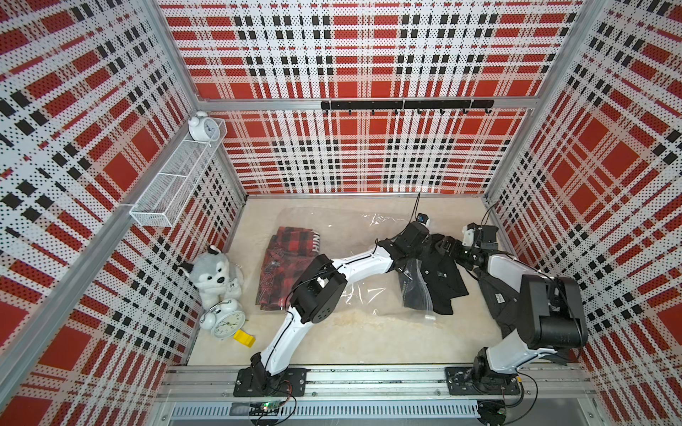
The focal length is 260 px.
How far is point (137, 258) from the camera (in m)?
0.675
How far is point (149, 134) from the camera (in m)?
0.723
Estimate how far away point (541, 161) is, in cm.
94.1
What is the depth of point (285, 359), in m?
0.637
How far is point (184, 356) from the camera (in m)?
0.840
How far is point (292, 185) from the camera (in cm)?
126.1
